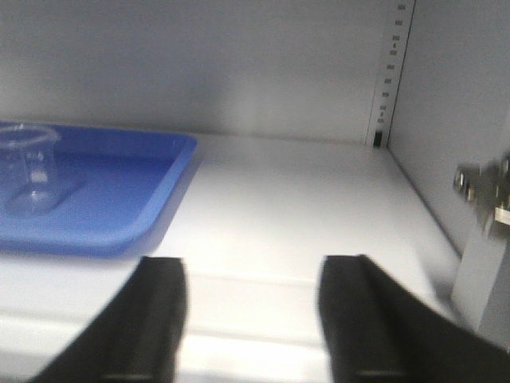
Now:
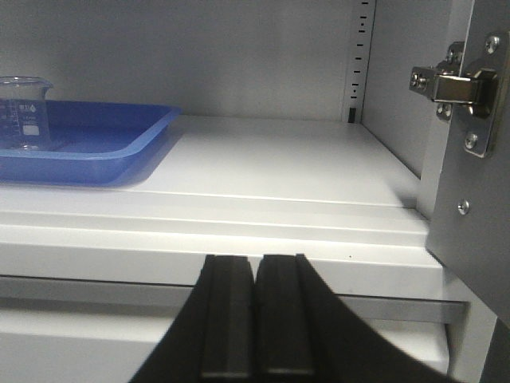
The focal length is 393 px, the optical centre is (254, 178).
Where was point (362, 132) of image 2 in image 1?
[388, 164]
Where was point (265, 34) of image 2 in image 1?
[287, 48]
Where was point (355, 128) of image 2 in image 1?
[380, 156]
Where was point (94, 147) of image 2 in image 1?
[105, 188]
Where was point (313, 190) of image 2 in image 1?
hidden
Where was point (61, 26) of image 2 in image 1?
[71, 36]
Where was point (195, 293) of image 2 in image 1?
on the gripper
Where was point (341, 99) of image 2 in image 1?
[365, 117]
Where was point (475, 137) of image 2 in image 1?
out of view
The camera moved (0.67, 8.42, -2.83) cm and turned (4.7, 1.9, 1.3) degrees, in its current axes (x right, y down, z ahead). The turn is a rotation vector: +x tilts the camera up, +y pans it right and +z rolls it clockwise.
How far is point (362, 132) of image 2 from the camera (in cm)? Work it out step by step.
In image 1: (388, 164)
Lens distortion: small
Corrected for the turn = (388, 164) rotated by (-4.7, -1.9, -1.3) degrees = (374, 193)
Parallax in y = 193 - 132 = 61 px
Pixels from centre = 193 - 178 = 15 px
Depth = (focal length · move down - pixels from centre · move ahead) / parallax = (393 · 8.42 - 15 · (-2.83)) / 61 = (3309.06 - (-42.45)) / 61 = 3351.51 / 61 = 54.9 cm
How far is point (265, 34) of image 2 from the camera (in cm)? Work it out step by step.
In image 1: (287, 48)
Lens distortion: small
Corrected for the turn = (287, 48) rotated by (-4.7, -1.9, -1.3) degrees = (271, 83)
Parallax in y = 83 - 34 = 49 px
Pixels from centre = 83 - 178 = -95 px
Depth = (focal length · move down - pixels from centre · move ahead) / parallax = (393 · 8.42 - (-95) · (-2.83)) / 49 = (3309.06 - 268.85) / 49 = 3040.21 / 49 = 62.0 cm
